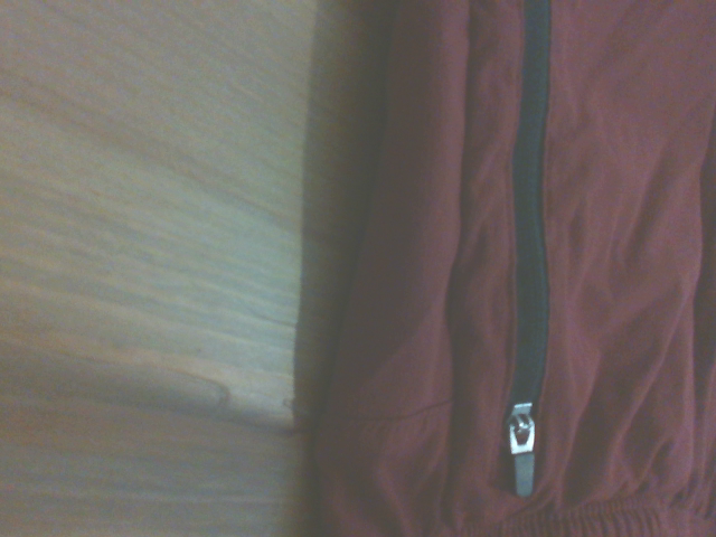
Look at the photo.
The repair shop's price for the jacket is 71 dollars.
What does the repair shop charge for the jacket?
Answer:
The repair shop charges 71 dollars.
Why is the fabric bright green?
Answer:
It isn't; it's dark red.
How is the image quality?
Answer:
Dim, grainy and slightly blurry
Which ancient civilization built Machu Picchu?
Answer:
The Inca civilization built Machu Picchu in the 15th century.
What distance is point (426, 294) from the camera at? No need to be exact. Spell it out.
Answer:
one hundred thirty millimetres
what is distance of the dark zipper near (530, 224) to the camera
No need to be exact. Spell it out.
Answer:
one hundred forty-six millimetres
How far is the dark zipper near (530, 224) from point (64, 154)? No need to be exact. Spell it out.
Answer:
ninety-three millimetres
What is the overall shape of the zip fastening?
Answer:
A long, narrow strip
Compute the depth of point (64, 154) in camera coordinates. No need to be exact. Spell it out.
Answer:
one hundred one millimetres
